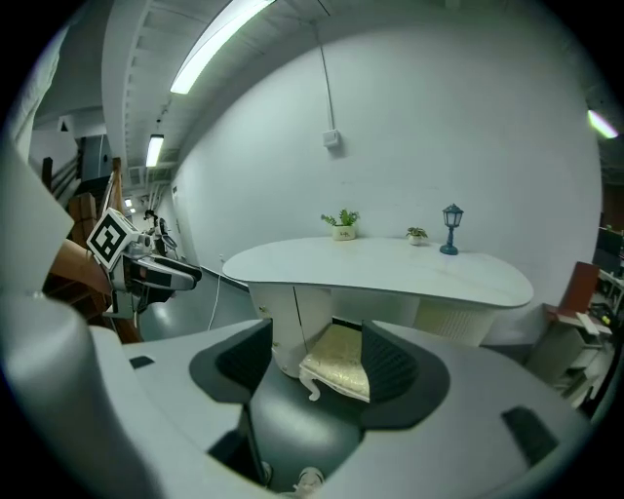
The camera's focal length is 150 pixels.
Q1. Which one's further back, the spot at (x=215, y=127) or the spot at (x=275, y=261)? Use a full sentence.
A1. In this photo, of the spot at (x=215, y=127) and the spot at (x=275, y=261), the more distant one is the spot at (x=215, y=127).

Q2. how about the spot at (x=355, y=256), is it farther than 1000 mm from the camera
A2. no

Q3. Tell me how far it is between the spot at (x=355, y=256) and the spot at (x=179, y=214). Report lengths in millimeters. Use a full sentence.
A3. The Euclidean distance from the spot at (x=355, y=256) to the spot at (x=179, y=214) measures 4087 mm.

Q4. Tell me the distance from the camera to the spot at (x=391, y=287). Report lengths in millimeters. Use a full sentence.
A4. The spot at (x=391, y=287) appears at a camera distance of 327 mm.

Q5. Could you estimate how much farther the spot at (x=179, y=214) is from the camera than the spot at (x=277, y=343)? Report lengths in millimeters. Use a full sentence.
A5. The spot at (x=179, y=214) is more remote from the camera than the spot at (x=277, y=343) by 2124 mm.

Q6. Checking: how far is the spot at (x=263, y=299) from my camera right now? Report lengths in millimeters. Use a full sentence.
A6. In this image, the depth of the spot at (x=263, y=299) is roughly 550 mm.

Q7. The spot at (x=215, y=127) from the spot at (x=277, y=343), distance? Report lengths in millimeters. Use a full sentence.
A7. The distance from the spot at (x=215, y=127) to the spot at (x=277, y=343) is 2294 mm.

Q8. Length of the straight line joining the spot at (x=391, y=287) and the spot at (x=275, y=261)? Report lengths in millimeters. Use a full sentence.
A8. The real-world distance between the spot at (x=391, y=287) and the spot at (x=275, y=261) is approximately 426 mm.

